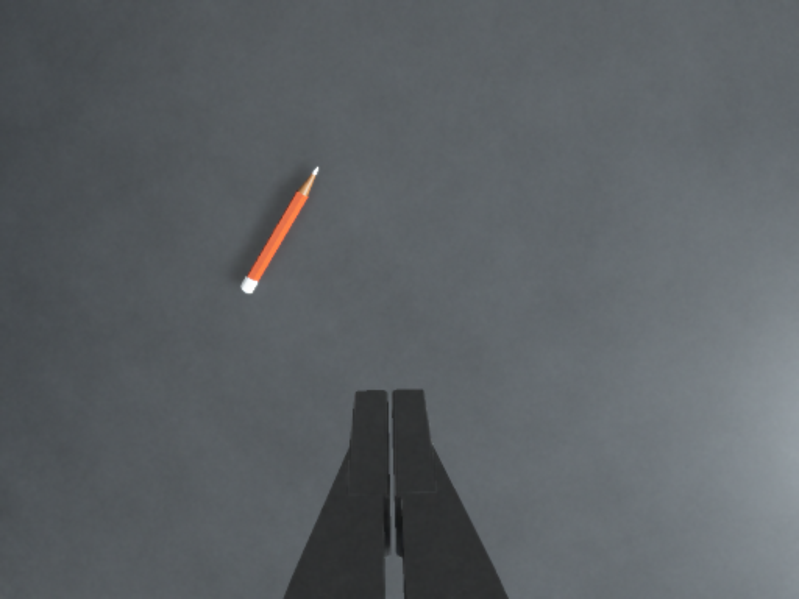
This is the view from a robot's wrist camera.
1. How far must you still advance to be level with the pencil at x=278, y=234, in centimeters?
26.5 cm
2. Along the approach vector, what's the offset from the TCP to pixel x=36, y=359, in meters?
0.303 m
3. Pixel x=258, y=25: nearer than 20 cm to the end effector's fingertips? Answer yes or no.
No
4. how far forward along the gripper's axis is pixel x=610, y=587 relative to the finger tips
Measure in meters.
0.186 m
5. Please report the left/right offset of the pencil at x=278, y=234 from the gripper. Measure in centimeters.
Left by 7.6 cm
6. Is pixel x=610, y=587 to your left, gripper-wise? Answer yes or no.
No
